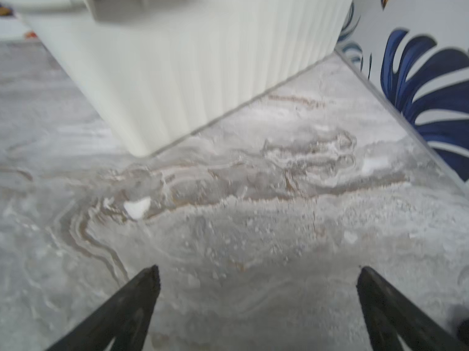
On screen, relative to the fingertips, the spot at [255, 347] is lower.
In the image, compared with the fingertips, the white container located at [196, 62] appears higher.
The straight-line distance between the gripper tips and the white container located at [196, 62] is 153 mm.
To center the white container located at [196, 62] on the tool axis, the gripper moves 52 mm left and 81 mm up.
